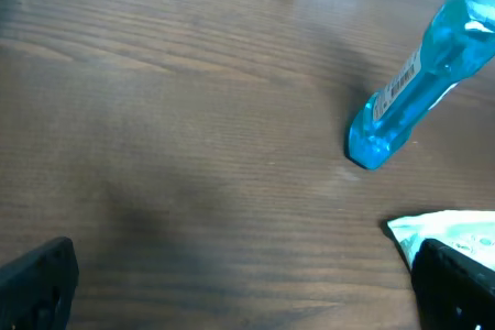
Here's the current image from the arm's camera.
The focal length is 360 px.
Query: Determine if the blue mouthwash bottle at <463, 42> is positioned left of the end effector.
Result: no
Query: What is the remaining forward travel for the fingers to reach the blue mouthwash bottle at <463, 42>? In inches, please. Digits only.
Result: 4.9
